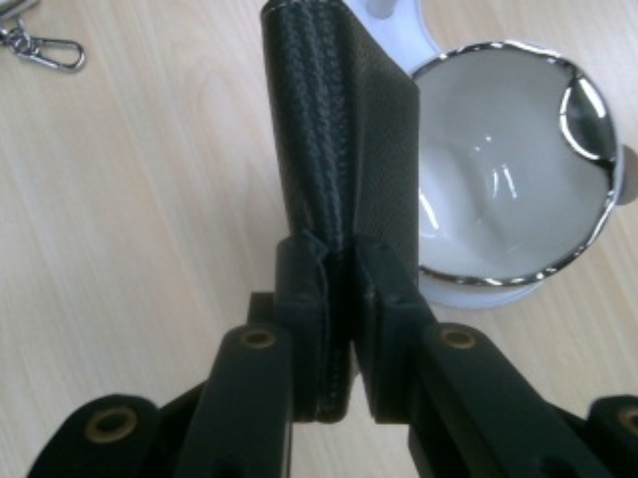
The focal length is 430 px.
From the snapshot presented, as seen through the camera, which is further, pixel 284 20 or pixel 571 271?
pixel 571 271

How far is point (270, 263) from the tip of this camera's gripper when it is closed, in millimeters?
185

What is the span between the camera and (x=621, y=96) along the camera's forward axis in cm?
34.0

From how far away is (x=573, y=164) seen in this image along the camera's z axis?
22.2 cm

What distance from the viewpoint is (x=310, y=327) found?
0.251ft

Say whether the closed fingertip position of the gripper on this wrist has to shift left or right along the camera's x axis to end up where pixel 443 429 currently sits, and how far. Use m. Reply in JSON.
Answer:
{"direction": "right", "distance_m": 0.017}

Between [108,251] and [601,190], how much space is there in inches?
11.08

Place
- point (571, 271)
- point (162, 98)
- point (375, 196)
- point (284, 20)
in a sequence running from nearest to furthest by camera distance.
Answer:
1. point (284, 20)
2. point (375, 196)
3. point (162, 98)
4. point (571, 271)

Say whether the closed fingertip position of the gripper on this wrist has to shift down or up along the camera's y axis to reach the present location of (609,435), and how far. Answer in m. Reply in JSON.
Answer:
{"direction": "down", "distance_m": 0.018}

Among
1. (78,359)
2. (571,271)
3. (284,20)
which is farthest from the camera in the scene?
(571,271)

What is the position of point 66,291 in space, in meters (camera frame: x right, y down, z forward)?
(-0.165, 0.035, 0.273)

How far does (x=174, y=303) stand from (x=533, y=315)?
251 mm

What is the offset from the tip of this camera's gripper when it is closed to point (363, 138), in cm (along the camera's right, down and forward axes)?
(1.0, -3.3, 0.3)

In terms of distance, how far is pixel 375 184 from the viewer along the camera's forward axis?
0.436 feet

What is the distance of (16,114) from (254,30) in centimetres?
17.3

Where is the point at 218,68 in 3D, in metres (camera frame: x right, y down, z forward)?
(-0.071, -0.121, 0.302)

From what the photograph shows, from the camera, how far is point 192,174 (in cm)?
29.2

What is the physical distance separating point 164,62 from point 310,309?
280 mm

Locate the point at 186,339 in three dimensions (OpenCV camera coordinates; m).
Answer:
(-0.088, 0.067, 0.281)

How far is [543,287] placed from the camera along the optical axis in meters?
0.322

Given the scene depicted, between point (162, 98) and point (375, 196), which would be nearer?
point (375, 196)

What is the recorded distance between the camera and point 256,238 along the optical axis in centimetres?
29.4

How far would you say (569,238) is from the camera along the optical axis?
0.224 m

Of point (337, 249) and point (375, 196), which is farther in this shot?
point (375, 196)

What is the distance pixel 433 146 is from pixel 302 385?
0.836ft

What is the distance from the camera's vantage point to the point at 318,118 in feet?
0.318

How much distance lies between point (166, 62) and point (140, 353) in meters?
0.200
